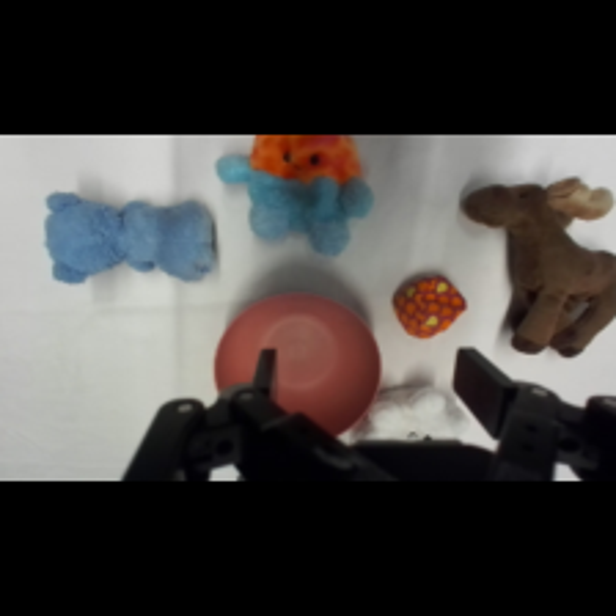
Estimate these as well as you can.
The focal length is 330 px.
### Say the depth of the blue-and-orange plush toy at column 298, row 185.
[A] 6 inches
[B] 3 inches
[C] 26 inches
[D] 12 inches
D

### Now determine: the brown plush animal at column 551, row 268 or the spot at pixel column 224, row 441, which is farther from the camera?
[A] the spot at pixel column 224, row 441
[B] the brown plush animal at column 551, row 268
B

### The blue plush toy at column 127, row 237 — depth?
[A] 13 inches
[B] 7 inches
A

